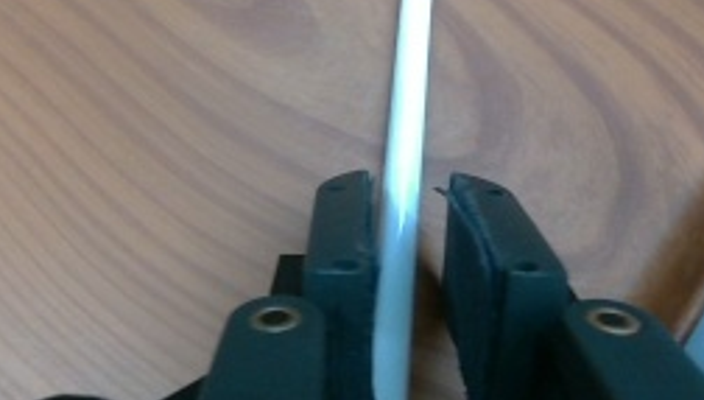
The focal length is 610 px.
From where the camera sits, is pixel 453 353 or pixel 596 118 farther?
pixel 596 118

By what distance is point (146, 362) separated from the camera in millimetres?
104

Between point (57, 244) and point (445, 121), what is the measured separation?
77mm

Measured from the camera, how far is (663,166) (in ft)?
0.41

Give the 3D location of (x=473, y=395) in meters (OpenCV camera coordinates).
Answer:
(0.016, 0.026, 0.080)

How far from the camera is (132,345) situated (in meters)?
0.10

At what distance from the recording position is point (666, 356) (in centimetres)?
6.2

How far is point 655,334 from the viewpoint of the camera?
0.217ft

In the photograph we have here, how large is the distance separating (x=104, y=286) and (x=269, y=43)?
0.187ft

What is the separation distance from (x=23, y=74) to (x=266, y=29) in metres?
0.05

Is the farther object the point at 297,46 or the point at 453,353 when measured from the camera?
the point at 297,46

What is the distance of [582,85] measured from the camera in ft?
0.42

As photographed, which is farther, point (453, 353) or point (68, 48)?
point (68, 48)

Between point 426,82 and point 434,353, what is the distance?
56 millimetres

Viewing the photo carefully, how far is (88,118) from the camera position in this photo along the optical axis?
11.6 cm

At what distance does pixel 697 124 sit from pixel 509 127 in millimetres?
42

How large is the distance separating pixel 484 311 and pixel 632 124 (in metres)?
0.07

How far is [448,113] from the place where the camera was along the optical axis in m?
0.12

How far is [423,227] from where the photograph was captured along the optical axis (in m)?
0.10

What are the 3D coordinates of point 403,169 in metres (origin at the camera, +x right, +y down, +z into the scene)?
(0.010, -0.006, 0.115)

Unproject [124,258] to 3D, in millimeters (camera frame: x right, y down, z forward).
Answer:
(-41, 11, 109)
